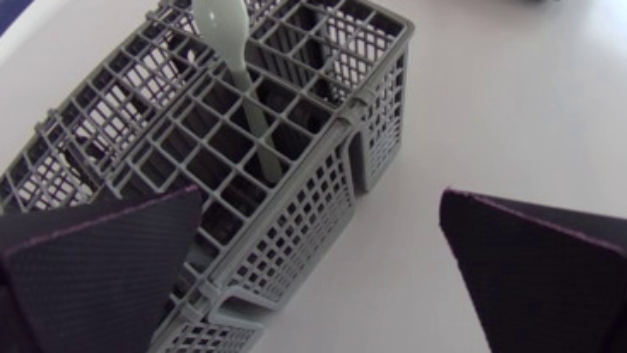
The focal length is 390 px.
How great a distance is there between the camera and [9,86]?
40.7 cm

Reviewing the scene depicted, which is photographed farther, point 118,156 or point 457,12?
point 457,12

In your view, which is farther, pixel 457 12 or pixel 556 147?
pixel 457 12

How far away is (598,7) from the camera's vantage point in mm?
306

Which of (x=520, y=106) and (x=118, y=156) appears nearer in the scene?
(x=118, y=156)

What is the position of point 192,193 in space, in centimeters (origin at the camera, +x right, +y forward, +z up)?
(-3.3, 10.1, -0.5)

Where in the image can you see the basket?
[219,149]

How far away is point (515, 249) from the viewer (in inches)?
2.81

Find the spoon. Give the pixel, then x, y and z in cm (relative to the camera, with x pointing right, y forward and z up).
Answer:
(231,36), at (-3.6, 15.7, 6.0)

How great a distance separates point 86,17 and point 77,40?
4.7 centimetres

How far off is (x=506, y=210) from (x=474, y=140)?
0.707 feet

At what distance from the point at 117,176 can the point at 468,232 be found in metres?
0.15

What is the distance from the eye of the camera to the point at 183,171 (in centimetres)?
16.1

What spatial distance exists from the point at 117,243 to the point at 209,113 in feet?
0.39

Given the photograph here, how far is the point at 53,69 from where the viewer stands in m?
0.40

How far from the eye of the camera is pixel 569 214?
6.4 centimetres

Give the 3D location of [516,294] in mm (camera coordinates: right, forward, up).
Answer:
(41, 70, -26)

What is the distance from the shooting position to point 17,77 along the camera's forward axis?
41.0 cm

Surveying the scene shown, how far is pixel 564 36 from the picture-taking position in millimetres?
298
